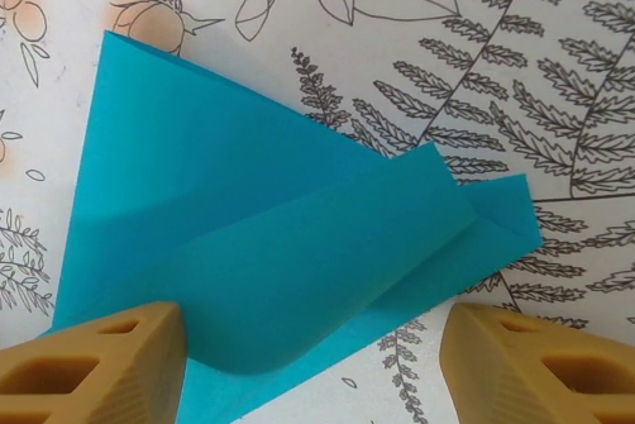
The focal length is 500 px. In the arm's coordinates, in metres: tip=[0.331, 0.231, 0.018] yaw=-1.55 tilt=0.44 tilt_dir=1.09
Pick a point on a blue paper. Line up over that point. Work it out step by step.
Blue paper: pixel (297, 246)
Where the gripper would land: (320, 326)
Gap right in the picture ≈ -0.002 m
Gap up in the picture ≈ 0.018 m
Picture right, in the arm's axes = (cos(yaw), sin(yaw)) = (cos(-1.55), sin(-1.55)) = (0.021, -1.000)
Picture up, in the arm's axes = (-sin(yaw), cos(yaw)) = (1.000, 0.021)
Move = gap right × picture right + gap up × picture up = -0.002 × (0.021, -1.000) + 0.018 × (1.000, 0.021) = (0.018, 0.002) m
Target = tip + move = (0.331, 0.231) + (0.018, 0.002) = (0.349, 0.233) m
Distance to move = √(0.018² + 0.002²) = 0.018 m
Lined up already (within 0.02 m)? 0.018 < 0.02, so yes
